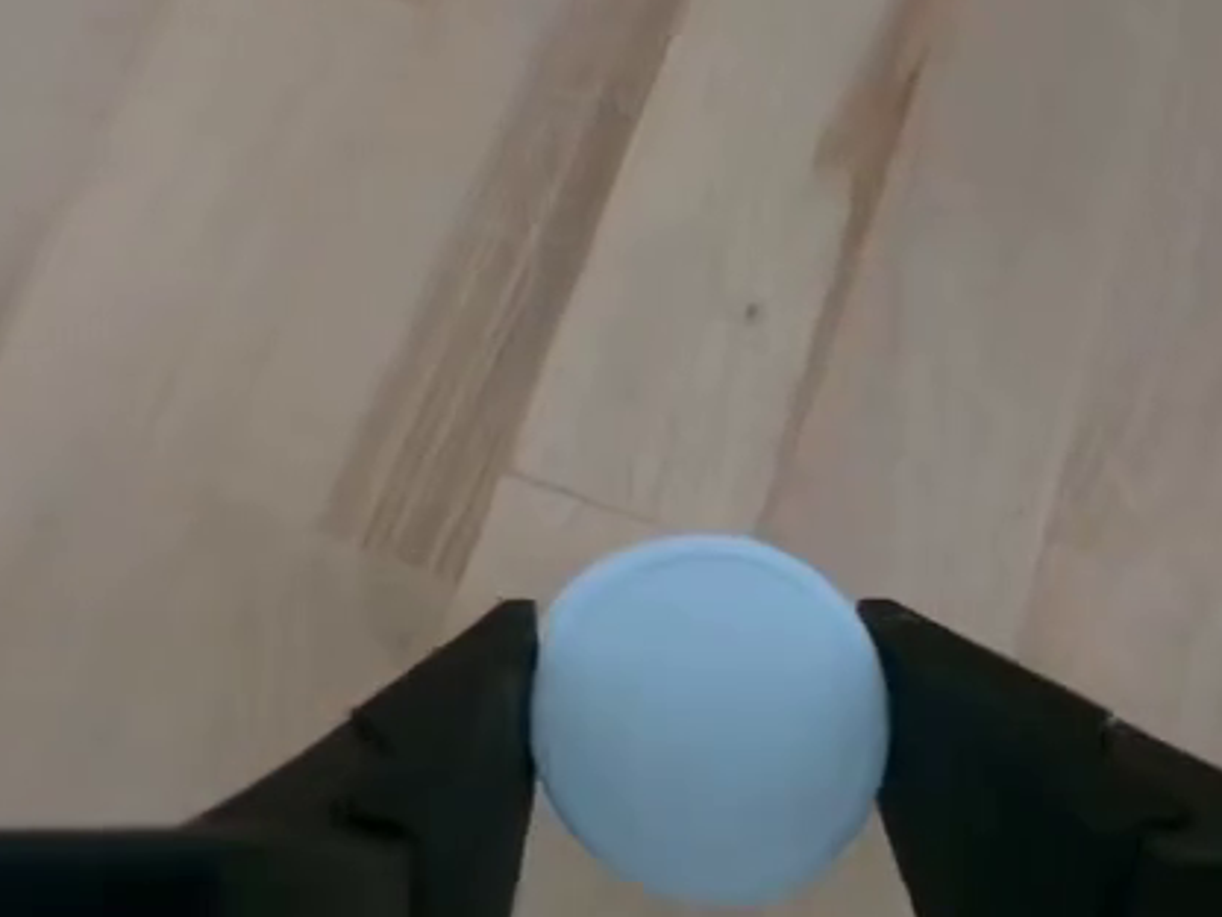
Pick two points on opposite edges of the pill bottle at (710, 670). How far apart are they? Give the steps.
Physical size ≈ 3.5 cm
Endpoints: (710, 536), (710, 903)
Size in the image = 903 - 536 = 367 px
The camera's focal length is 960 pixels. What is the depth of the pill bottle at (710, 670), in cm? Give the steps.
Distance from the camera = focal length · physical size / size in the image = 960 · 3.5 / 367 = 9.2 cm
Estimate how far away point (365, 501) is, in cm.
16.7
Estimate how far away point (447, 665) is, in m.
0.09
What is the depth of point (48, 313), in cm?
17.3
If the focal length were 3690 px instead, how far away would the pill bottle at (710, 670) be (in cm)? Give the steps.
Distance from the camera = focal length · physical size / size in the image = 3690 · 3.5 / 367 = 35.2 cm
